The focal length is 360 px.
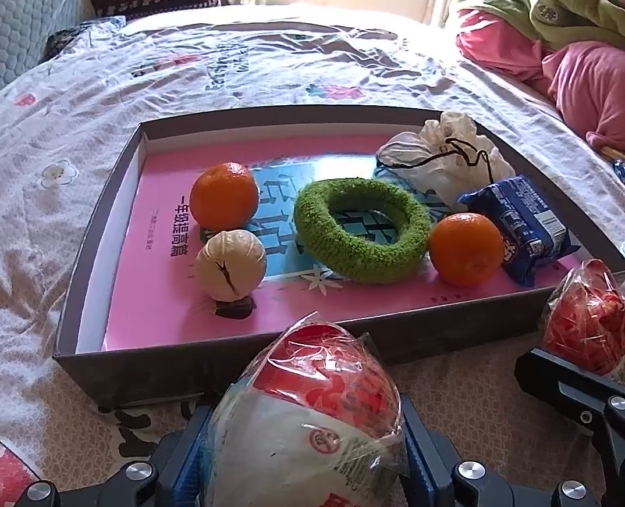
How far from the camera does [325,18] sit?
95.8cm

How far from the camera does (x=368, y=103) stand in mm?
400

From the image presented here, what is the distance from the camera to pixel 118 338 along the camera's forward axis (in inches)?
5.53

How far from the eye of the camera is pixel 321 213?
0.572 feet

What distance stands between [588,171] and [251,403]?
0.481m

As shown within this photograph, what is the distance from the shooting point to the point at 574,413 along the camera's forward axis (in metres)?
0.097

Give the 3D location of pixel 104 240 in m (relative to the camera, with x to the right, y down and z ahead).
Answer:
(-0.110, -0.010, 0.169)

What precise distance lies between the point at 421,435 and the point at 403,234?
12.1 centimetres

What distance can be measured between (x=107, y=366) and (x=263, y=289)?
0.082m

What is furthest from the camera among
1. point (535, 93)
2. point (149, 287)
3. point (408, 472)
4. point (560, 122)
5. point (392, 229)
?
point (535, 93)

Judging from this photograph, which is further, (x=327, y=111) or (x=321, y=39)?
(x=321, y=39)

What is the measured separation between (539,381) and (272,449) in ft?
0.368

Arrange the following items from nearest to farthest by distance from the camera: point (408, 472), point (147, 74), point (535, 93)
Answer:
1. point (408, 472)
2. point (147, 74)
3. point (535, 93)

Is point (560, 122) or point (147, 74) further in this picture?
point (560, 122)

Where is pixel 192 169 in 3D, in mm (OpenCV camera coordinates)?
(-89, -65, 256)

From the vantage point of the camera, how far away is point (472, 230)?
16.1 cm

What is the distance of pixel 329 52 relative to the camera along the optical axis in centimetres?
57.8

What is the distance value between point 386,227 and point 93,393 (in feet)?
0.574

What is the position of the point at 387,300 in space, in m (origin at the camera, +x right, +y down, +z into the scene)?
(0.036, 0.022, 0.168)

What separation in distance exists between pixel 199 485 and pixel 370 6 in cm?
313.5

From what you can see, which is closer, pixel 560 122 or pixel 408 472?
pixel 408 472

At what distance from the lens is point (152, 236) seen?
196mm

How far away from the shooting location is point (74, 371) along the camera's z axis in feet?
0.339
